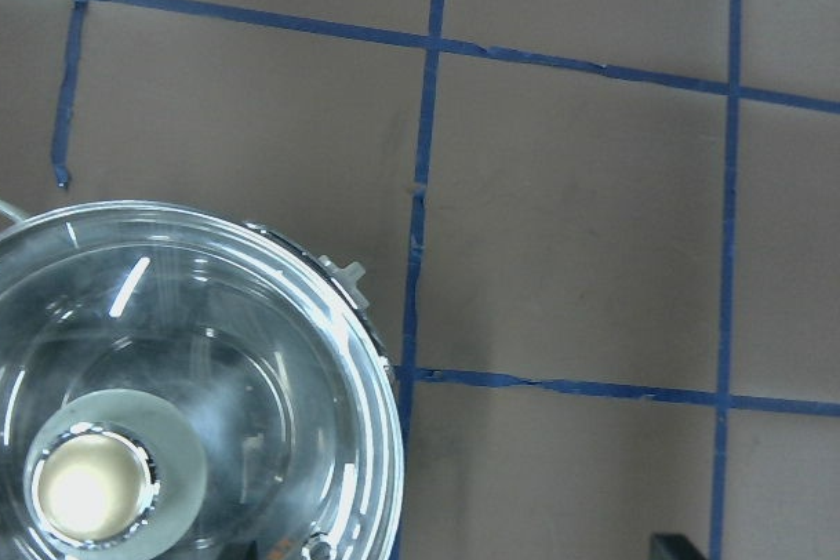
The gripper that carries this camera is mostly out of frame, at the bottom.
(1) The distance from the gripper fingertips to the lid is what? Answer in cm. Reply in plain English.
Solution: The lid is located 26.1 cm from the end effector's fingertips.
